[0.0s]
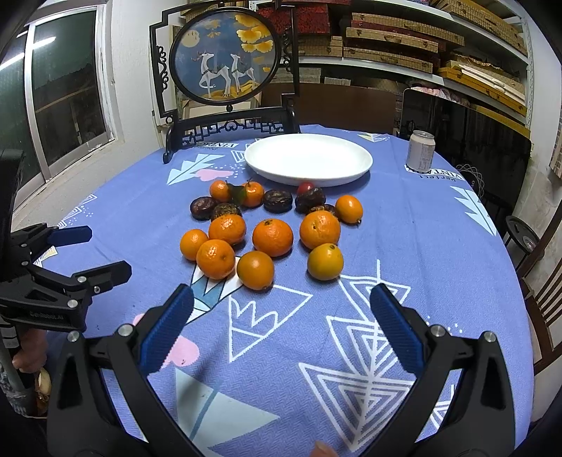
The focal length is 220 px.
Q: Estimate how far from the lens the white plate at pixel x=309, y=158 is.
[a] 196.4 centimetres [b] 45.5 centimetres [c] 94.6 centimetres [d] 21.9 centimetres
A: [b] 45.5 centimetres
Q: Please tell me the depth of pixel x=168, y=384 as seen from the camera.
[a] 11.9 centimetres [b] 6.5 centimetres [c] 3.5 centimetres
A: [a] 11.9 centimetres
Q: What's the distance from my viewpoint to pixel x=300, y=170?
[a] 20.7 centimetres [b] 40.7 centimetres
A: [b] 40.7 centimetres
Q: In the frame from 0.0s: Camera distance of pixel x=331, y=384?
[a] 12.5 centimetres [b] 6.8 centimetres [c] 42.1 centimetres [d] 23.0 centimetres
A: [a] 12.5 centimetres
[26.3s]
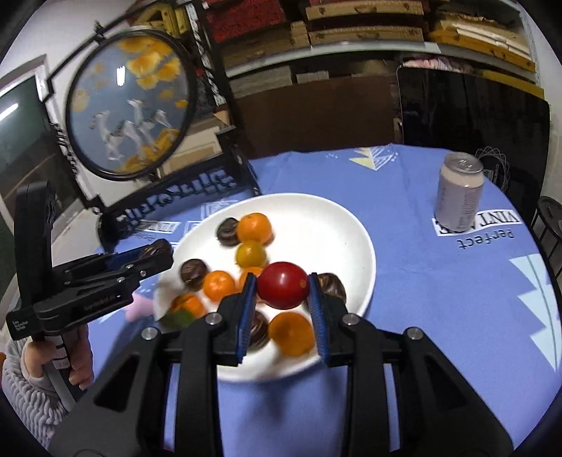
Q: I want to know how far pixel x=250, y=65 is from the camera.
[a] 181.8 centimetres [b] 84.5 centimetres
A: [b] 84.5 centimetres
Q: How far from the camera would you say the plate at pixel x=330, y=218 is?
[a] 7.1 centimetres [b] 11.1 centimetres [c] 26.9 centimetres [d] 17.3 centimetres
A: [c] 26.9 centimetres
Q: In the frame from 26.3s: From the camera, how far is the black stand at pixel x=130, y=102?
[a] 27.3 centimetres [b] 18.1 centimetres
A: [a] 27.3 centimetres
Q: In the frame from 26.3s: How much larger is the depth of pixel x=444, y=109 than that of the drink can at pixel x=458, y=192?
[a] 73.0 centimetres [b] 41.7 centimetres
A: [b] 41.7 centimetres
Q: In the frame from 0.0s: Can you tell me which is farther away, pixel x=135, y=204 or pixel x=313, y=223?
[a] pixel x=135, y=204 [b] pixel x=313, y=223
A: [a] pixel x=135, y=204
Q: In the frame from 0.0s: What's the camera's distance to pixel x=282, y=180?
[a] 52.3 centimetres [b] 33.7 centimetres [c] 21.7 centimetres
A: [b] 33.7 centimetres
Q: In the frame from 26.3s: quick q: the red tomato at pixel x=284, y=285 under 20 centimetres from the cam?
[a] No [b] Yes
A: [b] Yes
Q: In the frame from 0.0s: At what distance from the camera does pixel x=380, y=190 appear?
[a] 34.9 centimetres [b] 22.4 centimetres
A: [a] 34.9 centimetres
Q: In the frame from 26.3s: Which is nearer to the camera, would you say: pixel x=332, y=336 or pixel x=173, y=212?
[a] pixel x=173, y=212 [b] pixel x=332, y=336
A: [b] pixel x=332, y=336
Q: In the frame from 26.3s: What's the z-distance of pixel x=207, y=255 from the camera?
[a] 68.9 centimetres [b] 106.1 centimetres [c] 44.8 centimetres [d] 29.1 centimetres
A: [d] 29.1 centimetres
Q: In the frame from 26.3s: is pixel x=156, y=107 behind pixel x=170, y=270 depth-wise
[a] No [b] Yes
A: [b] Yes
